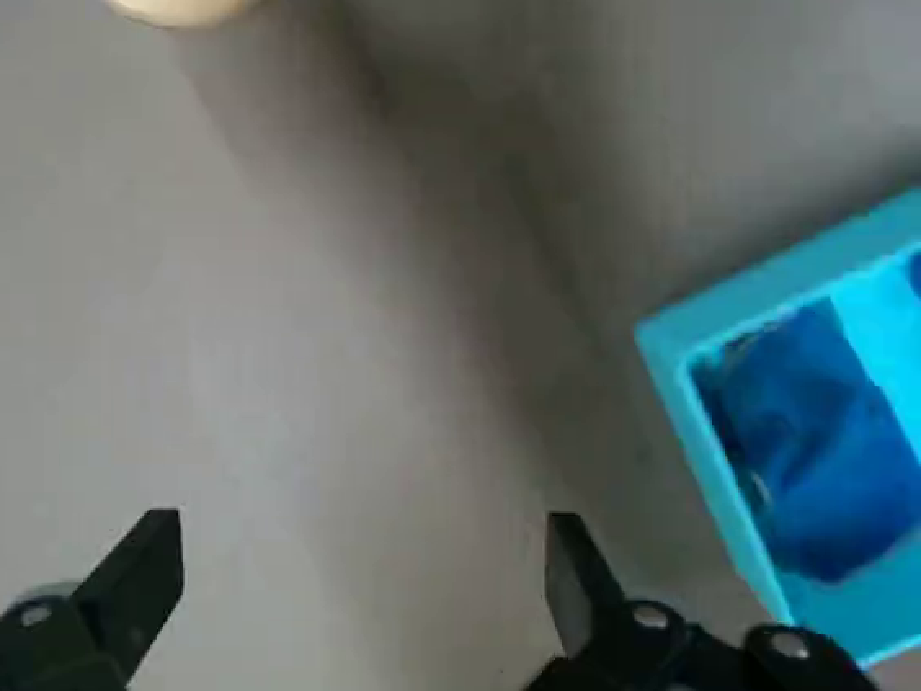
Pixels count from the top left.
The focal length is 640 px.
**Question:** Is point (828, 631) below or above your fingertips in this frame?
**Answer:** Below

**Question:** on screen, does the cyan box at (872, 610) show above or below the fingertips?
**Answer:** Below

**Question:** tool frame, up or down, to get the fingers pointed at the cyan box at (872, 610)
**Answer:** Down

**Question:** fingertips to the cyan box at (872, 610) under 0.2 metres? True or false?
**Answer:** False

